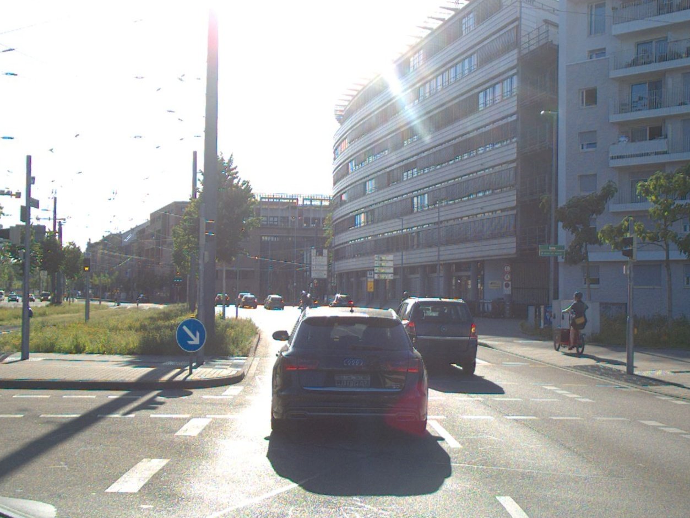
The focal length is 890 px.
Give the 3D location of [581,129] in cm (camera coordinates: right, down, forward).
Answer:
(1582, -825, 5899)

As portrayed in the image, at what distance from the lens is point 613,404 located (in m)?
15.3

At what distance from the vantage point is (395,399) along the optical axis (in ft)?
30.6

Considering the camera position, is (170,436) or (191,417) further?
(191,417)

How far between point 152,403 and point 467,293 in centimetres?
6250

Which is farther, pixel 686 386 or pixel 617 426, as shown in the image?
pixel 686 386

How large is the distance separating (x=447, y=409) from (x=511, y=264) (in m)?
51.7

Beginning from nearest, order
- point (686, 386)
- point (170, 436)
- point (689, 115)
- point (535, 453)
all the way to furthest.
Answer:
1. point (535, 453)
2. point (170, 436)
3. point (686, 386)
4. point (689, 115)

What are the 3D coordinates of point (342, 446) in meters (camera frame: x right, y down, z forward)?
(-0.03, 1.93, 9.62)

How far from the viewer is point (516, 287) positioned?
233ft

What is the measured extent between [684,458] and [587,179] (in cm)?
5163

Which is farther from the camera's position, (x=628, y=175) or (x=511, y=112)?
(x=511, y=112)

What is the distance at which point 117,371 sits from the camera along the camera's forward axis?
765 inches

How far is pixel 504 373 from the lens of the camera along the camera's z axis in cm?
2212

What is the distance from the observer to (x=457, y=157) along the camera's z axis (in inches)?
2930

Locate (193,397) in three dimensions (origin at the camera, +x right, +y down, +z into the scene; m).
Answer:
(-2.54, 2.20, 15.01)

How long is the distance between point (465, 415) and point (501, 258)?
5399cm

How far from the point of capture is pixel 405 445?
9.65 metres

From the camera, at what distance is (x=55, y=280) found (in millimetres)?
78679

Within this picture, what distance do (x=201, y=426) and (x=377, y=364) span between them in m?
2.76

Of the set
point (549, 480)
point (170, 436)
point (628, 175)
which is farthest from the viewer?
point (628, 175)

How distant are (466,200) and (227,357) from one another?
51112 mm

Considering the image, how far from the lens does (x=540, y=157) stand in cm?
6253
